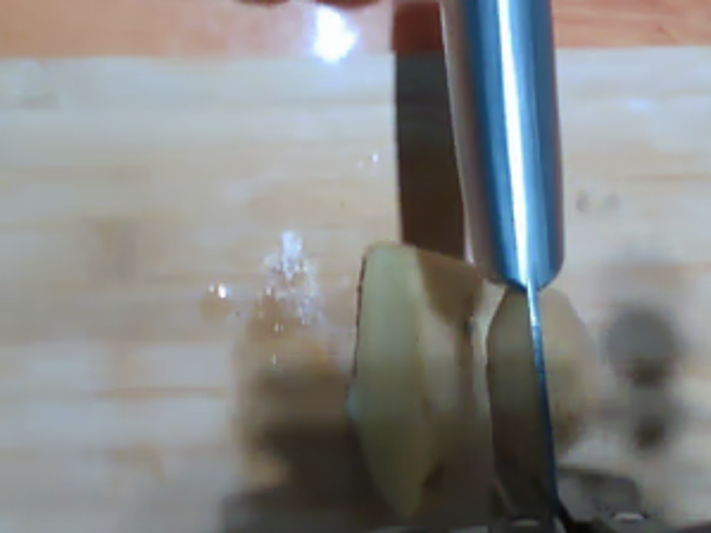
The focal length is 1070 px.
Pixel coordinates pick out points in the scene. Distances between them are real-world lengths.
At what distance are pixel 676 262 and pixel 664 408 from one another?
49mm

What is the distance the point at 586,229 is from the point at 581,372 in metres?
0.06

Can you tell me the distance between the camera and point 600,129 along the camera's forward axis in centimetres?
36.1

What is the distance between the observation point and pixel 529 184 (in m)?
0.19

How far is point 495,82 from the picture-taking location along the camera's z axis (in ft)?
0.61

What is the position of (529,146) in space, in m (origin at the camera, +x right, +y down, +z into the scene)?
(0.030, -0.021, 0.186)

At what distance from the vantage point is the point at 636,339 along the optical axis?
14.35 inches

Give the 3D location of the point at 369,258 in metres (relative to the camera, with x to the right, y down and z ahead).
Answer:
(0.004, -0.003, 0.330)

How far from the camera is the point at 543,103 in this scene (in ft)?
0.62

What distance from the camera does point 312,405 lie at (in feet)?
1.19

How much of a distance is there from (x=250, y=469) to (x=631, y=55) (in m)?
0.19

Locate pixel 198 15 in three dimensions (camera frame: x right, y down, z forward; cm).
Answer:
(-5.5, -8.7, 37.3)

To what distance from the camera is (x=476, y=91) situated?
188 millimetres

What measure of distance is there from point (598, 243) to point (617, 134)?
3.7cm

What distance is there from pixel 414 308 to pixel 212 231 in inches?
3.36

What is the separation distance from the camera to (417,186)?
361 millimetres

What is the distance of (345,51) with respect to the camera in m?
0.38

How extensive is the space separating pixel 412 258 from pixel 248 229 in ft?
0.22
